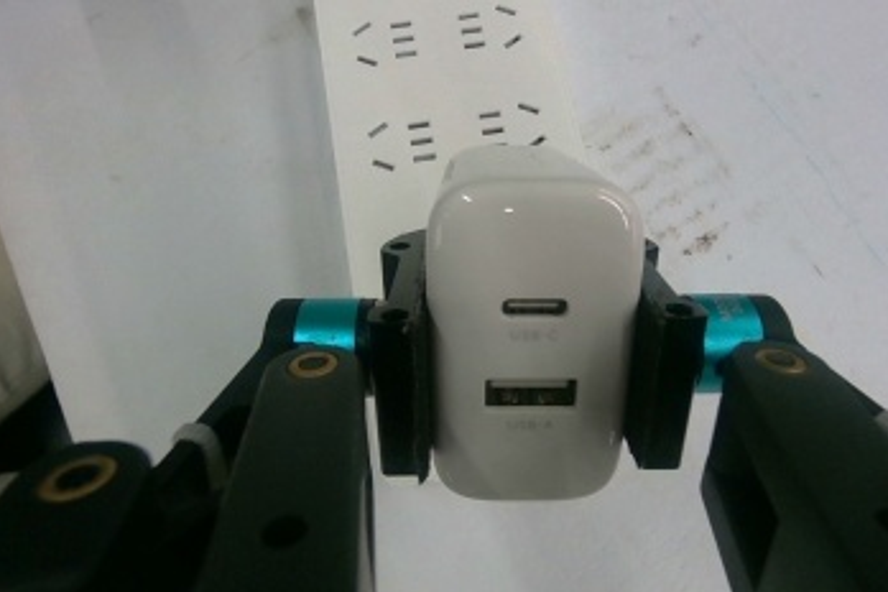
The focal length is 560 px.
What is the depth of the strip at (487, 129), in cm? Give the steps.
Actual size ~ 8.3 cm
Edges: (335, 149), (571, 118)
Size in the image = sqrt((571 - 335)**2 + (149 - 118)**2) = 238 px
Depth = focal length * actual size / size in the image = 560 * 8.3 / 238 = 19.5 cm
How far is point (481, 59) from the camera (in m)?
0.200
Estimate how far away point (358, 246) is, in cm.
18.1
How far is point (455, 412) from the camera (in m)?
0.089
